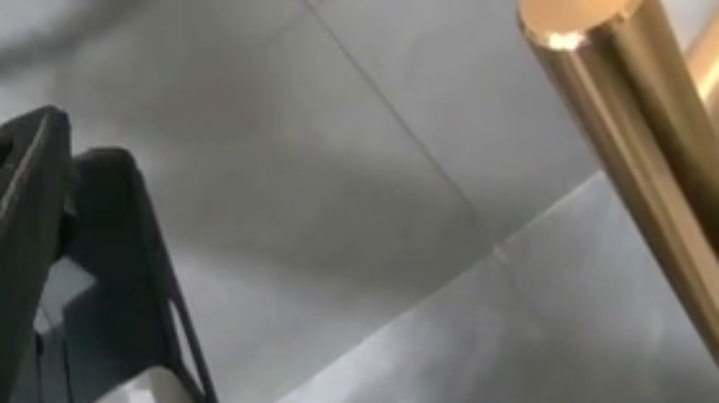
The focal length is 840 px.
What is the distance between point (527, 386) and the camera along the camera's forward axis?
832 millimetres

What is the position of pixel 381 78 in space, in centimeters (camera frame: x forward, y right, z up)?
(73.3, 1.9, 10.9)

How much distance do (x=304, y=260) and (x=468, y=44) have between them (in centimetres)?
27.1

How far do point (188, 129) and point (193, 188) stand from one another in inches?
2.49

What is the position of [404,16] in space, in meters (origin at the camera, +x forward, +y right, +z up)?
(0.699, 0.038, 0.155)

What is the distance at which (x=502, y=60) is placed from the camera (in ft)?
2.482

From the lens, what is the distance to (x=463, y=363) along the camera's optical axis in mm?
886

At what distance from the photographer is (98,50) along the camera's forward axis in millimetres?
623

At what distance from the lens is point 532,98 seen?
800 millimetres

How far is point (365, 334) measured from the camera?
956mm

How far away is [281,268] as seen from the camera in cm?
84.1

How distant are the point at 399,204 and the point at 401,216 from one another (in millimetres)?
18

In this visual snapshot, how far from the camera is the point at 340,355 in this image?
0.967m

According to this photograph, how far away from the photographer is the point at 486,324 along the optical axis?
89.3 cm

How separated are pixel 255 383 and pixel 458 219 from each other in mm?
295

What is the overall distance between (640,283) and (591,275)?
0.051m

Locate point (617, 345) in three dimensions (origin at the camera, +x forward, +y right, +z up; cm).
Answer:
(80.2, 24.2, -13.4)
